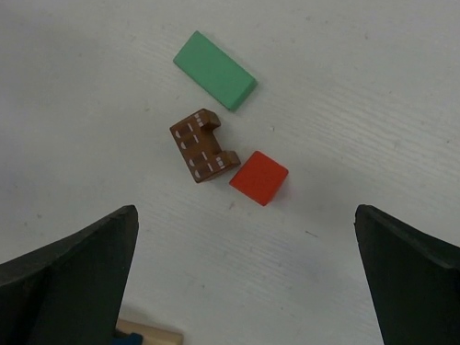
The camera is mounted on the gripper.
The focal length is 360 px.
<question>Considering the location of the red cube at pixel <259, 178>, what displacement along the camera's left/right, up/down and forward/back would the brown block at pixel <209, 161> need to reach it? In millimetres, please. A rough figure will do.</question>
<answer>34 to the right; 12 down; 7 forward</answer>
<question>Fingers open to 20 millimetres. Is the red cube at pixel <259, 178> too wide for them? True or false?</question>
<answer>True.</answer>
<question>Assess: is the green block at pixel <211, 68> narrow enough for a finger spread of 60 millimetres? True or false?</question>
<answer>True.</answer>
